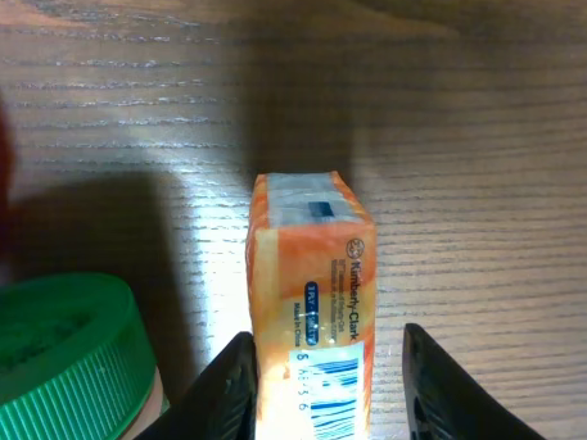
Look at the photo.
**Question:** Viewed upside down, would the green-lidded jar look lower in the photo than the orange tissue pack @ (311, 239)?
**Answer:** no

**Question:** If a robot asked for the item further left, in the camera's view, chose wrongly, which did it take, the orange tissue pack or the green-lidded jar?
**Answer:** the orange tissue pack

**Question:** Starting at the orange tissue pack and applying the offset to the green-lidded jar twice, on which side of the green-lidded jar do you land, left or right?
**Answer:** left

